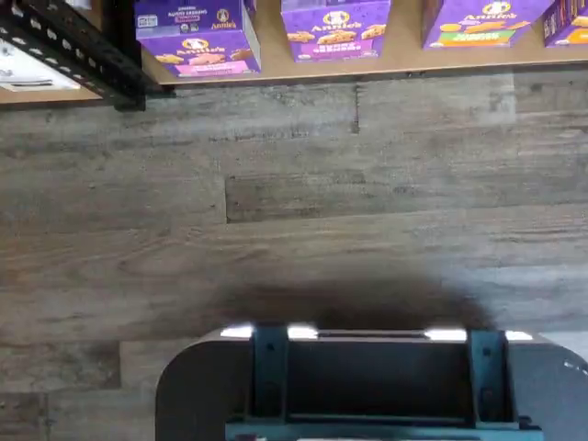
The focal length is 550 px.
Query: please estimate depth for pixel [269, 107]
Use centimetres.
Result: 97.1 centimetres
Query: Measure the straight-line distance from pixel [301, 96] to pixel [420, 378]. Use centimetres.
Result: 54.7 centimetres
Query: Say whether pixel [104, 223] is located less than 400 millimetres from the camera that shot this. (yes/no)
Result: no
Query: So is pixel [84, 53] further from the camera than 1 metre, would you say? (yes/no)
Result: no
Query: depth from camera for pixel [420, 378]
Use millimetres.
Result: 614 millimetres
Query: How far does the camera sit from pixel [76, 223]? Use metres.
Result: 0.991 metres
